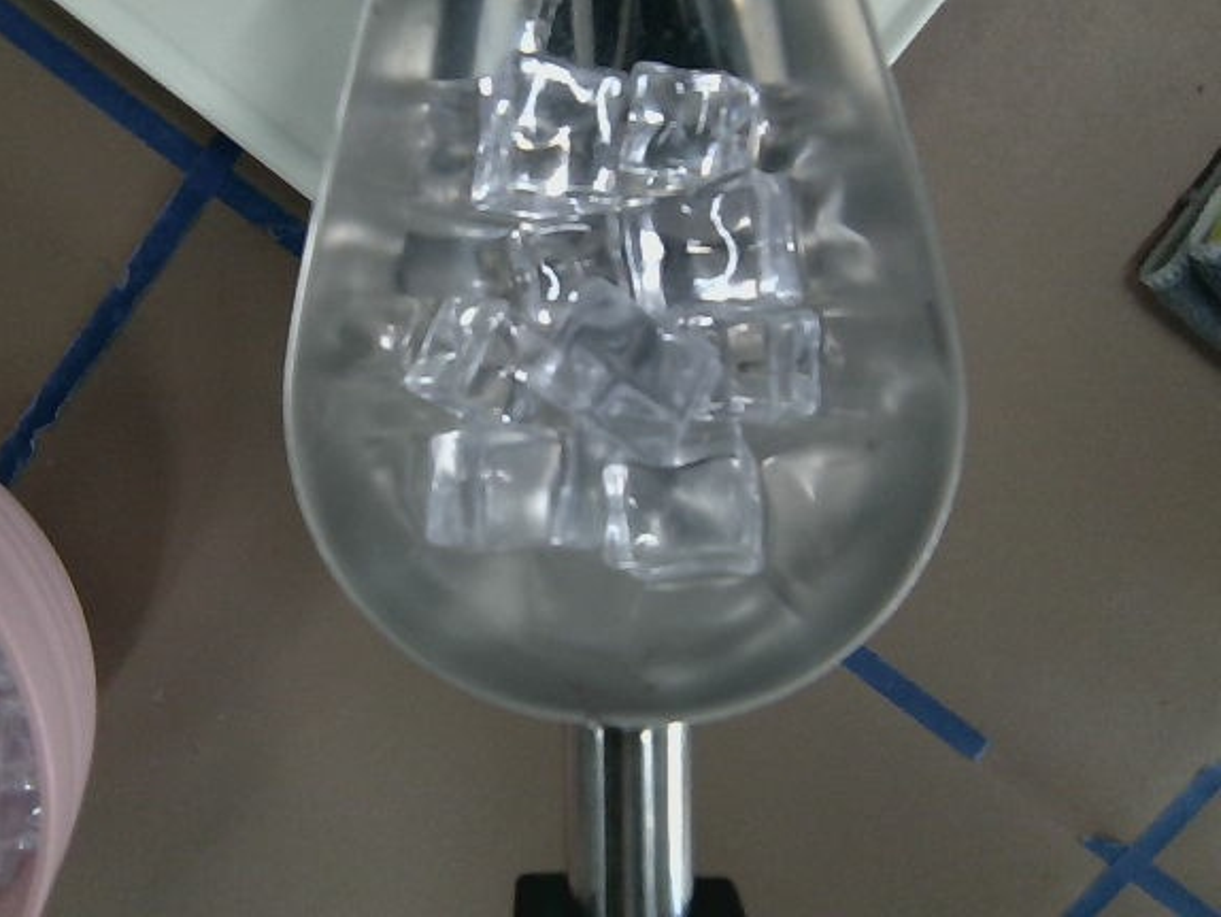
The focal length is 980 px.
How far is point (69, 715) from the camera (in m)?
0.263
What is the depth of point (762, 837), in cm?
34.7
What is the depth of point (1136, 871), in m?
0.349
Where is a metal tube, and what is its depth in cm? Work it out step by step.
Position in the image: (628, 773)
Edges: (568, 822), (687, 819)
Apparent span = sqrt((687 - 568)^2 + (822 - 819)^2) = 119 px
Actual span: about 1.4 cm
Depth = focal length * actual span / apparent span = 980 * 1.4 / 119 = 11.5 cm
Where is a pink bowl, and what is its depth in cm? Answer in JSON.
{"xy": [3, 560], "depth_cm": 25.1}
